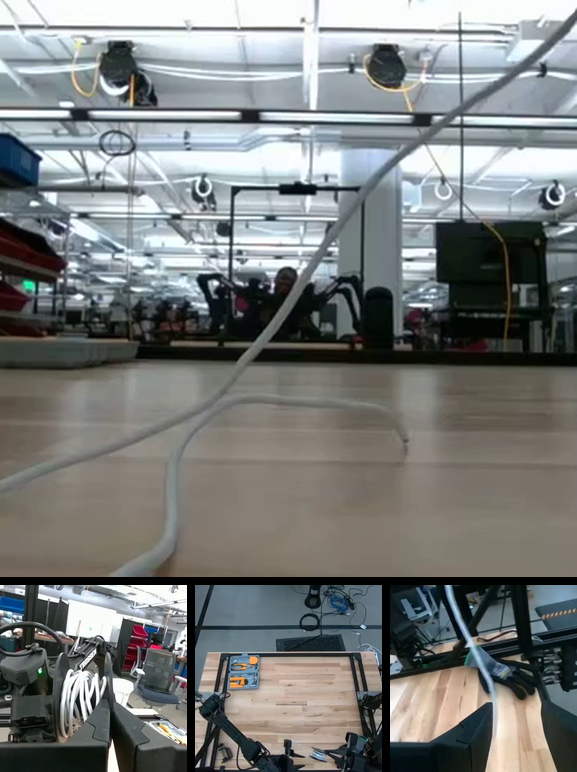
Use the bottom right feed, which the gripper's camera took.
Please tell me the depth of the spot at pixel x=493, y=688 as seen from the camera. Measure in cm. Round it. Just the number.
41
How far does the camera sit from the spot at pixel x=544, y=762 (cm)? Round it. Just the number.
25
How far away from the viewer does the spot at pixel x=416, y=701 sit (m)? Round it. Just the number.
0.45
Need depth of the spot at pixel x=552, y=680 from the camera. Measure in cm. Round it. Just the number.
56
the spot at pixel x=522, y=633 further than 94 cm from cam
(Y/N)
N
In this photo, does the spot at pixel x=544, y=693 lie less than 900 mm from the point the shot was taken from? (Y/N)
Y
